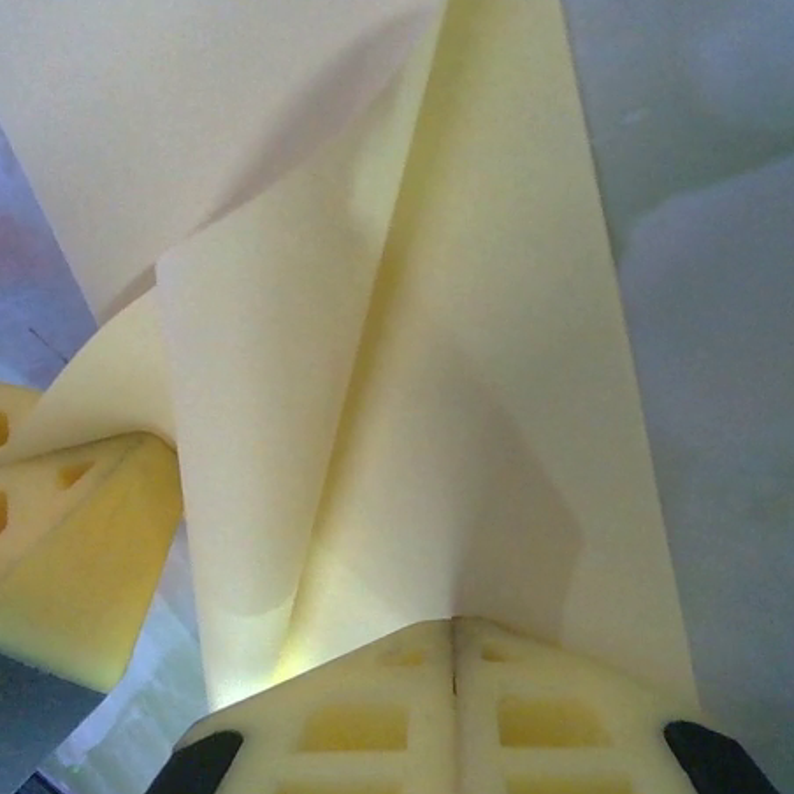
- tool tip to the peaked ridge near (380, 297) along axis: 0.006 metres
- the peaked ridge near (380, 297) alignment move from the tool axis: 0.009 metres left; 0.048 metres up
- hand-cam up/down offset from the tool axis to the paper near (454, 315): 0.048 metres up
